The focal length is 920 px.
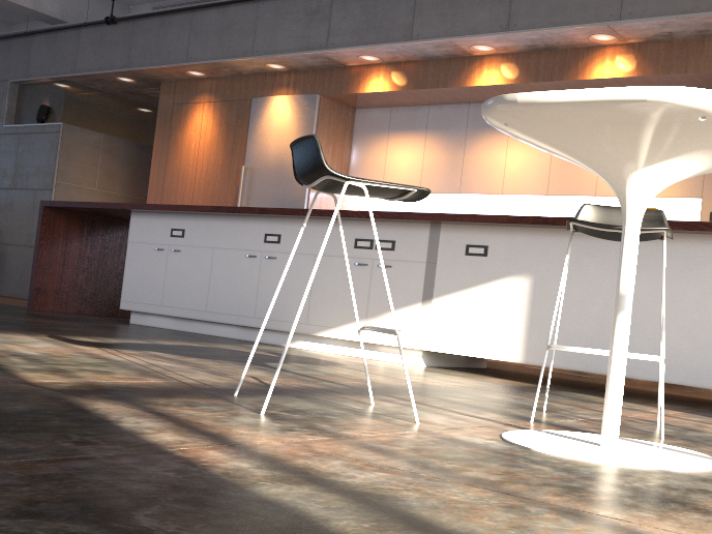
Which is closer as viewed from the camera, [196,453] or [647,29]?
[196,453]

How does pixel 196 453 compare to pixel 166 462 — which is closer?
pixel 166 462

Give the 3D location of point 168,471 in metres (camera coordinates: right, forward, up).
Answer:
(-0.33, 1.69, -0.37)

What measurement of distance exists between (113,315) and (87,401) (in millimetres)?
6577

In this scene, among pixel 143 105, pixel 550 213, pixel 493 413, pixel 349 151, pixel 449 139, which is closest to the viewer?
pixel 493 413

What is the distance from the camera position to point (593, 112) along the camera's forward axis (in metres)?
2.32

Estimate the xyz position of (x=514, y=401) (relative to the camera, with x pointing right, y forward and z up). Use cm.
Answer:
(68, 390, -58)

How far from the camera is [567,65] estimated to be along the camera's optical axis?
768 cm

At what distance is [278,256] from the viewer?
21.8 feet

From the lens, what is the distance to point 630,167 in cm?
249

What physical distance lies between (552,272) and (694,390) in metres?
1.84

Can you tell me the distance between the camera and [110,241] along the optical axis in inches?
350

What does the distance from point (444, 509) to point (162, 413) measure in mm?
1108

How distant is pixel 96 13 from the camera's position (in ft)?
40.3

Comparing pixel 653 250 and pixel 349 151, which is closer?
pixel 653 250

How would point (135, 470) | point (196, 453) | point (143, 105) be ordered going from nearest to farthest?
1. point (135, 470)
2. point (196, 453)
3. point (143, 105)

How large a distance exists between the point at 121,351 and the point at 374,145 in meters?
5.58

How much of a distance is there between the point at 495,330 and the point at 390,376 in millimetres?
1018

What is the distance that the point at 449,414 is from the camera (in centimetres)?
310

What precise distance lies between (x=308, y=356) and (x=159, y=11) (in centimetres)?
601

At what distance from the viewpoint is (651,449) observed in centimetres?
261

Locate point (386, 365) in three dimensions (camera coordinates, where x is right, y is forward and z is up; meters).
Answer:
(0.18, 5.50, -0.59)

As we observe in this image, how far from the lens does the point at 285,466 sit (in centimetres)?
184
